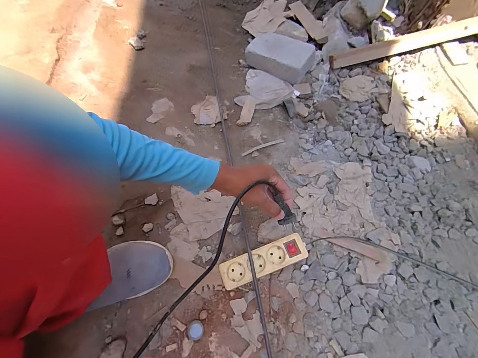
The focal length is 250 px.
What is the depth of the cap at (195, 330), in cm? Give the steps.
Opposite edges: (195, 320), (195, 340)
Actual size ≈ 4.0 cm
Size in the image = 340 − 320 = 20 px
Depth = focal length × actual size / size in the image = 250 × 4.0 / 20 = 50.0 cm
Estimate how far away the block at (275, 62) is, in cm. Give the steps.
Opposite edges: (250, 42), (310, 68)
Actual size ≈ 21.8 cm
Size in the image = √((310 − 250)² + (68 − 42)²) = 65 px
Depth = focal length × actual size / size in the image = 250 × 21.8 / 65 = 83.8 cm
